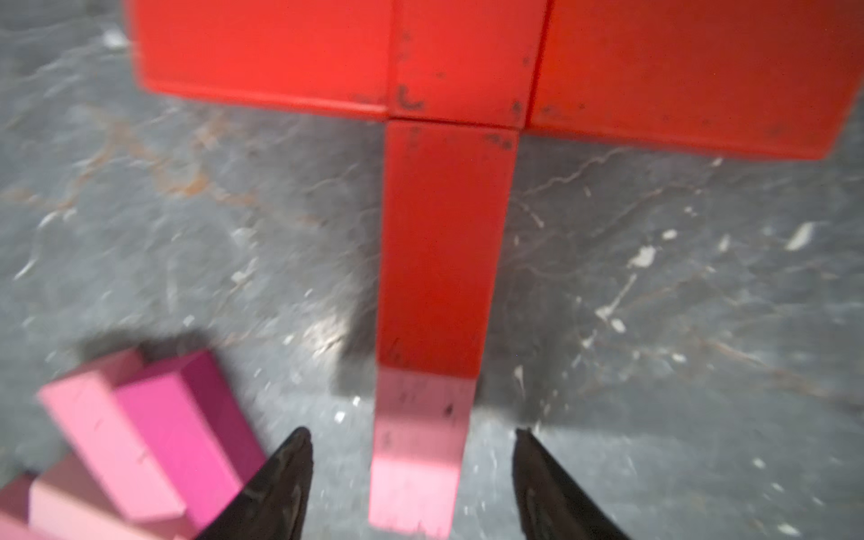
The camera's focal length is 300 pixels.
To face the red stem block seen at 444,242 head-on, the arm should shift in its camera frame up.
Moving straight along its axis, the tool tip reaches the level of the red stem block seen at 444,242 after 1 centimeter.
Centering the claw on the light pink block seen at 414,468 means moving it 0 centimeters left and 1 centimeter down.
